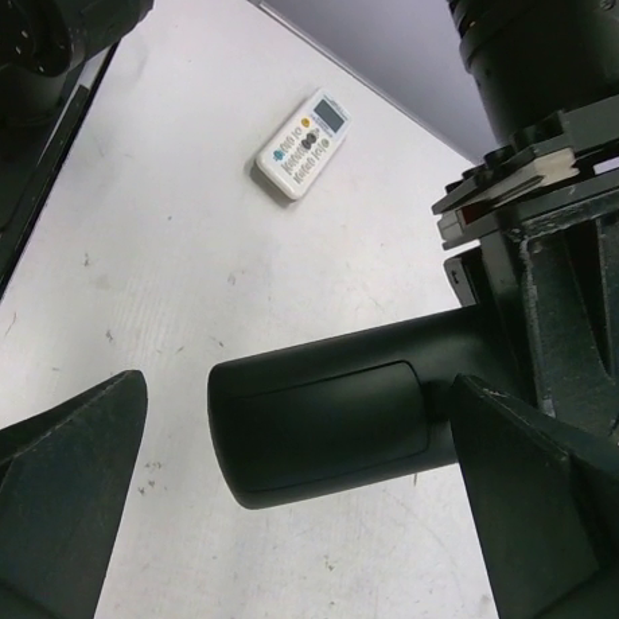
### Which half of the photo would a careless crop have to discard to lose the dark cylinder near <541, 57>, left or right?
(A) left
(B) right
B

### Turned upside down by a half turn, would the image show the dark cylinder near <541, 57> in its right half?
(A) no
(B) yes
A

